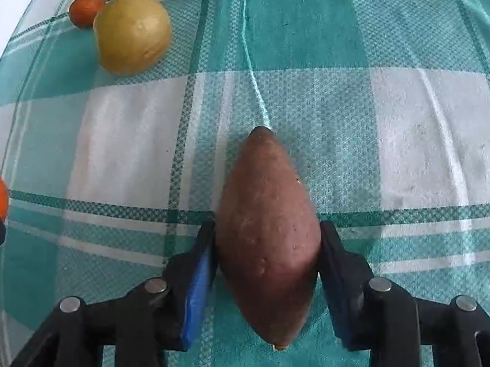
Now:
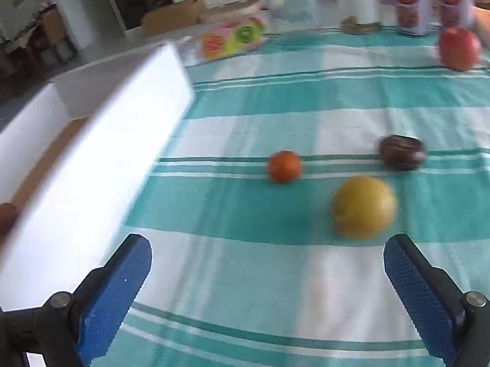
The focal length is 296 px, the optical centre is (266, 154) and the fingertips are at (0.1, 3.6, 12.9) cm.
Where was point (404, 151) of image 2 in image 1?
out of view
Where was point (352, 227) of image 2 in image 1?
[113, 60]
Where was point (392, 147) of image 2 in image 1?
out of view
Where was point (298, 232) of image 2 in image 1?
[87, 77]
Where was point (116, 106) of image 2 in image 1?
out of view
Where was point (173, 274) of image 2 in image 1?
[2, 148]
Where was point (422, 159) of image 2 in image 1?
out of view
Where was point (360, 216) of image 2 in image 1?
[106, 44]
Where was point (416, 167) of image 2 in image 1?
out of view
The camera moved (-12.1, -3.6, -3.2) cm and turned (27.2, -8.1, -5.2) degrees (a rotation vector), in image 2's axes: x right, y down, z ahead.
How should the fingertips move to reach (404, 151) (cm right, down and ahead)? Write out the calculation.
Same point in image 1: out of view, so can't triangulate
Estimated depth ≈ 23.3 cm
Right of the camera ≈ 11.8 cm
Down from the camera ≈ -0.2 cm
From the fingertips = (right, down, depth) - fingertips = (11.8, -0.2, 23.3) - (0.1, 3.6, 12.9) = (11.7, -3.8, 10.4) cm
Between the fingers? no
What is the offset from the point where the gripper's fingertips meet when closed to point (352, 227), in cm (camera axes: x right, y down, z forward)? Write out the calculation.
Same point in image 1: (113, 60)
Lens distortion: too large to triangulate
Estimated depth ≈ 19.4 cm
Right of the camera ≈ 6.0 cm
Down from the camera ≈ 5.1 cm
From the fingertips = (right, down, depth) - fingertips = (6.0, 5.1, 19.4) - (0.1, 3.6, 12.9) = (5.9, 1.5, 6.5) cm
Between the fingers? no
